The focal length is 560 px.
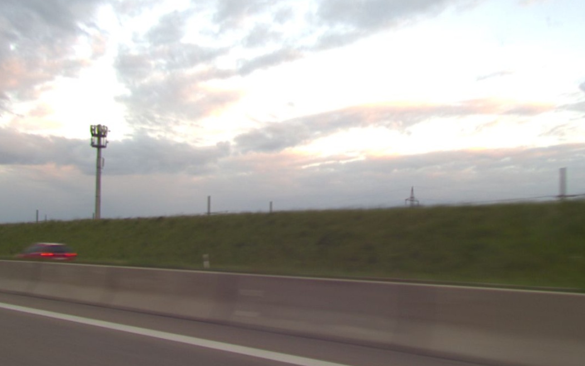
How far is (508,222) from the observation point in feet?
100

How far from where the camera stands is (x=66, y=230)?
208ft

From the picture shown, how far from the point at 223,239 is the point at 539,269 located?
24207mm

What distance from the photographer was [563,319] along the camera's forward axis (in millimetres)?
5710

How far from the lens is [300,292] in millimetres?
8056

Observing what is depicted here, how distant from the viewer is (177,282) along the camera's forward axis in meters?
9.91

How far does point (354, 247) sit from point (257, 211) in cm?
1353

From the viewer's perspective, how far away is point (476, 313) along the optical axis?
6.33 m

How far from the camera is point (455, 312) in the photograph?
6433 millimetres

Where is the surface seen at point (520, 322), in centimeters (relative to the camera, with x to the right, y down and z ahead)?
(250, 149, 602)

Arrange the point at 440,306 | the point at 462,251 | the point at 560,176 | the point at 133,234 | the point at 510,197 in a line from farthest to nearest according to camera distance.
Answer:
1. the point at 133,234
2. the point at 560,176
3. the point at 510,197
4. the point at 462,251
5. the point at 440,306

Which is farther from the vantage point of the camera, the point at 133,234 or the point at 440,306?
the point at 133,234

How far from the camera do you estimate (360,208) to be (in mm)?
39264

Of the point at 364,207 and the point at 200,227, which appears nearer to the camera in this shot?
the point at 364,207

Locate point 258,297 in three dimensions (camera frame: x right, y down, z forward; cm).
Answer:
(-53, 173, 857)

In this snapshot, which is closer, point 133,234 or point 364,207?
point 364,207

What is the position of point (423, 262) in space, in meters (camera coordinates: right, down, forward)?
(7.18, 4.25, 30.29)

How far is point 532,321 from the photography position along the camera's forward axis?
593 cm

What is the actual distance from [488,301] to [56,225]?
68850mm

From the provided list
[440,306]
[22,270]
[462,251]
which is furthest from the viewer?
[462,251]

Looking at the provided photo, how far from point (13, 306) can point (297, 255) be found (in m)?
25.8

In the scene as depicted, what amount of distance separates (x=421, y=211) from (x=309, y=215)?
30.7ft

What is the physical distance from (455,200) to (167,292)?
2850 cm
